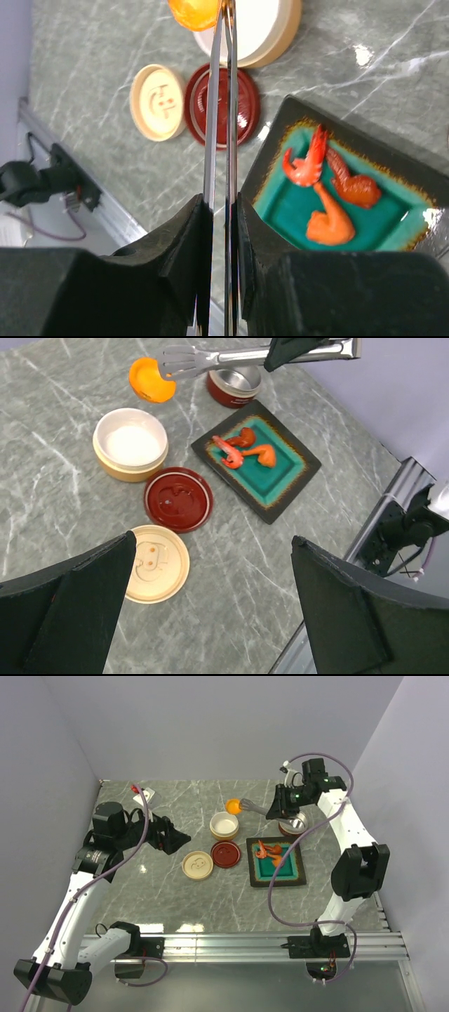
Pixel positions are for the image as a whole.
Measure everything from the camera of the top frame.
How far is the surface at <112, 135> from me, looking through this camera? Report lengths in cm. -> 54.1 cm
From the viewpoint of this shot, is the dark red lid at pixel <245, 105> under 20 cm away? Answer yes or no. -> no
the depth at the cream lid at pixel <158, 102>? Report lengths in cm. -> 44.3 cm
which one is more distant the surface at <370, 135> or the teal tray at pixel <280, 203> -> the teal tray at pixel <280, 203>
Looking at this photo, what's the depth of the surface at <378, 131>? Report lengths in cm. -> 28.1 cm
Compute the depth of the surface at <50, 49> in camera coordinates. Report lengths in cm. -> 60.9 cm
